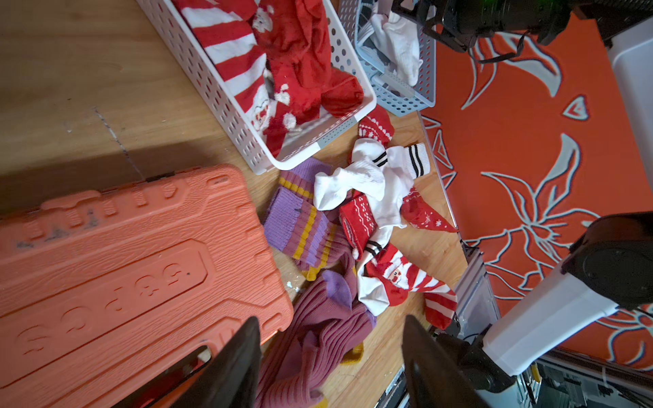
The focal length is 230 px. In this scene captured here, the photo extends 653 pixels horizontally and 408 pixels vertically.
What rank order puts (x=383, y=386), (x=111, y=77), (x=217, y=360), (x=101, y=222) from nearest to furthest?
(x=217, y=360)
(x=101, y=222)
(x=111, y=77)
(x=383, y=386)

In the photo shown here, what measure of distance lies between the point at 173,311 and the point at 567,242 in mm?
749

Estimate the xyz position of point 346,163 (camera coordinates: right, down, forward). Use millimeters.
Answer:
(29, -57, 413)

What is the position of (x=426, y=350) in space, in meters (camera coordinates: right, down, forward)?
(0.031, 0.047, 0.074)

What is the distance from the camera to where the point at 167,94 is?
0.267 m

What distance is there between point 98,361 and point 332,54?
415mm

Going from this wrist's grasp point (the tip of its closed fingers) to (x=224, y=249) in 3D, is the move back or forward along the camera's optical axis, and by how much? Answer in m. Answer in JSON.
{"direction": "forward", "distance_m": 0.136}

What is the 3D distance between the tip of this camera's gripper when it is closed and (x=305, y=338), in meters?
0.240

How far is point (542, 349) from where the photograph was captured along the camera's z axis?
0.329 metres

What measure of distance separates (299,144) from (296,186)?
0.059 m

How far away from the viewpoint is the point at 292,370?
10.85 inches

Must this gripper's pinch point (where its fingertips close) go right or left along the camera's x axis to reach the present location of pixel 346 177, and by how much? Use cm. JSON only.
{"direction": "right", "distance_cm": 2.4}

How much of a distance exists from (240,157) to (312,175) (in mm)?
109

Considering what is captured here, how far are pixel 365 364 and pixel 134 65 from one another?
0.503 m

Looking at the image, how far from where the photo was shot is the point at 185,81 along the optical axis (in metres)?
0.280

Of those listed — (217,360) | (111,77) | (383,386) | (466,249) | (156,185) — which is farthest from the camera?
(466,249)

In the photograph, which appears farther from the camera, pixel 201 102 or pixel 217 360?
pixel 201 102

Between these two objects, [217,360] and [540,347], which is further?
[540,347]

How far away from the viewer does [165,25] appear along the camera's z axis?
0.242 metres

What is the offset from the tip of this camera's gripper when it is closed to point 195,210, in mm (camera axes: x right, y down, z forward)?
(-131, -38, 126)

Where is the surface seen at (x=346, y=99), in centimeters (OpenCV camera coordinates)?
(2.5, -14.7, 36.5)

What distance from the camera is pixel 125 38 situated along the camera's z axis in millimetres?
251

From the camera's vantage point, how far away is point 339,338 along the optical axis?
0.329 m

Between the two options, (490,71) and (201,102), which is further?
(490,71)

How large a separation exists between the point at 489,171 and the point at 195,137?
648 millimetres

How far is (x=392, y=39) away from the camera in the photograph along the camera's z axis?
0.389 meters

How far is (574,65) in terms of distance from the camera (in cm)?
41.9
